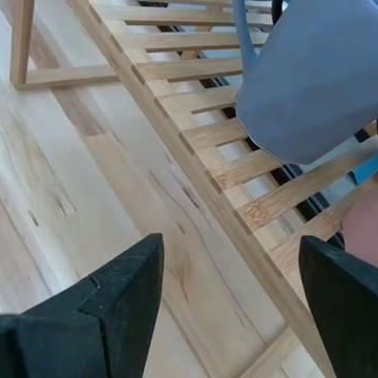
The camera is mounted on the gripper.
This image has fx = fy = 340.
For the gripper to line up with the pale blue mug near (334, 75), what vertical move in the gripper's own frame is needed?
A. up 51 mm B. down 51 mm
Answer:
A.
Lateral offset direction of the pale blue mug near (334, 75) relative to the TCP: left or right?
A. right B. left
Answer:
A.
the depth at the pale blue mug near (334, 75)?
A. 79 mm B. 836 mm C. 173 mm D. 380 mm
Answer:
C.
